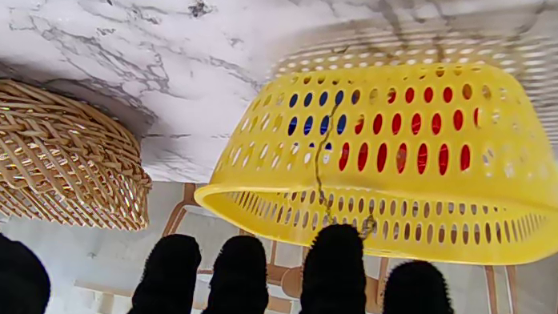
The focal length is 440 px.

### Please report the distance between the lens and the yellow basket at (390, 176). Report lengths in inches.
About 6.6 inches.

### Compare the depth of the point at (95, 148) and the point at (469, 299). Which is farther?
The point at (469, 299).

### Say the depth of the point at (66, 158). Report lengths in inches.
About 10.6 inches.

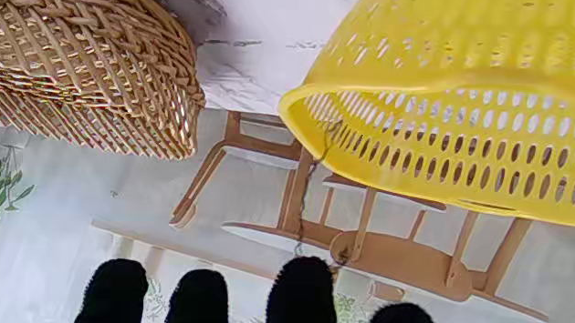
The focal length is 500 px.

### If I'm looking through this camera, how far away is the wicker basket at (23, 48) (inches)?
About 9.9 inches.

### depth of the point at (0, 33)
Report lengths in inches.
About 9.9 inches.

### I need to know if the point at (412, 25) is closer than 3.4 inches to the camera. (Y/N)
N.

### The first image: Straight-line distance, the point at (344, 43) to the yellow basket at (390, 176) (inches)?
About 2.7 inches.

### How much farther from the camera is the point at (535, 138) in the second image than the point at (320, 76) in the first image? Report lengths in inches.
3.4 inches.

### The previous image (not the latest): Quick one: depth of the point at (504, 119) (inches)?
About 7.1 inches.

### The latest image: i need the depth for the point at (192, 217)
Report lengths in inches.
About 30.1 inches.

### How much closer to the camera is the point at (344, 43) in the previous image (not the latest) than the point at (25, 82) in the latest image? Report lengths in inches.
10.5 inches.

